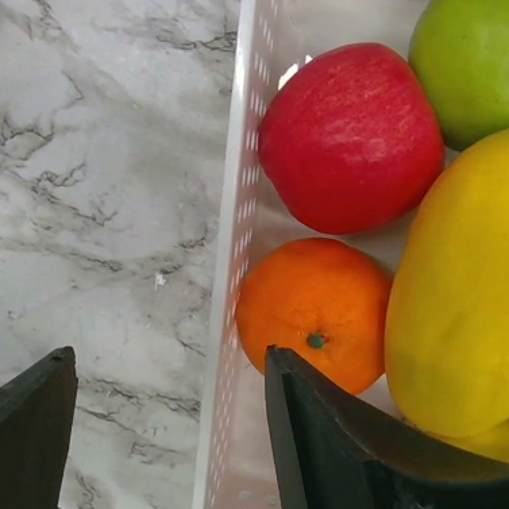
> need to line the fingers up with the yellow mango, which way, left or right?
A: right B: left
A
> how far ahead along the gripper direction is the orange
A: 39 centimeters B: 10 centimeters C: 5 centimeters D: 20 centimeters
C
> Left of the end effector or right of it, where's the red apple?
A: left B: right
B
> how much do we shift the wrist sideways to center the fingers on the orange
A: 6 centimeters left B: 6 centimeters right
B
> How far forward must the end effector still travel before its fingertips come level with the red apple?
A: 15 centimeters B: 25 centimeters C: 9 centimeters D: 5 centimeters
C
> Along the approach axis only, how far from the fingertips to the yellow mango?
A: 2 centimeters B: 4 centimeters
B
